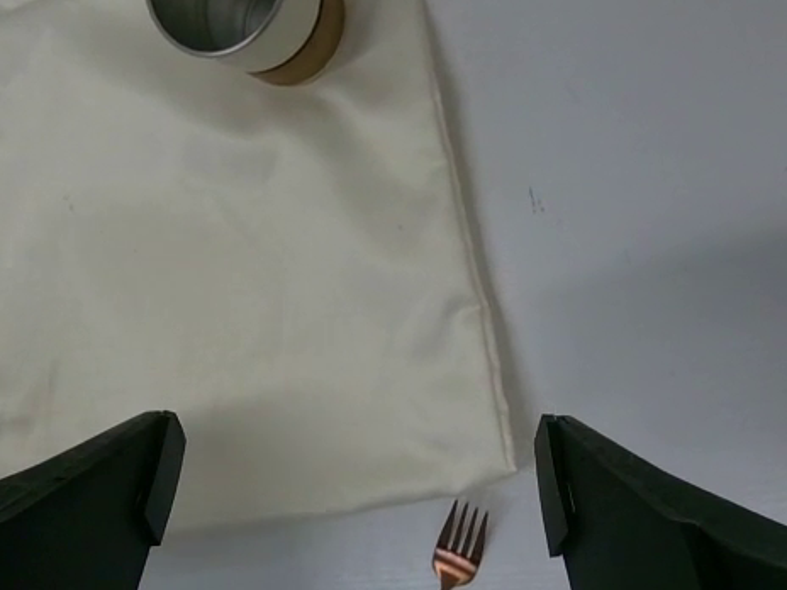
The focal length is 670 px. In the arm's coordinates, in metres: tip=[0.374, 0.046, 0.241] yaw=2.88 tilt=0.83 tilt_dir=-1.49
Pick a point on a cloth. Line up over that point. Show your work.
Cloth: pixel (104, 226)
Where the gripper would land: (518, 341)
Error right in the picture ≈ -0.262 m
Error up in the picture ≈ 0.067 m
Picture right, in the arm's axes = (cos(yaw), sin(yaw)) = (cos(2.88), sin(2.88)) = (-0.966, 0.259)
Picture up, in the arm's axes = (-sin(yaw), cos(yaw)) = (-0.259, -0.966)
Move = error right × picture right + error up × picture up = -0.262 × (-0.966, 0.259) + 0.067 × (-0.259, -0.966) = (0.236, -0.133) m
New position = tip + move = (0.374, 0.046) + (0.236, -0.133) = (0.610, -0.087) m
Length of the move = √(0.236² + (-0.133)²) = 0.271 m
Lined up already (within 0.02 m)? 0.271 ≥ 0.02, so no
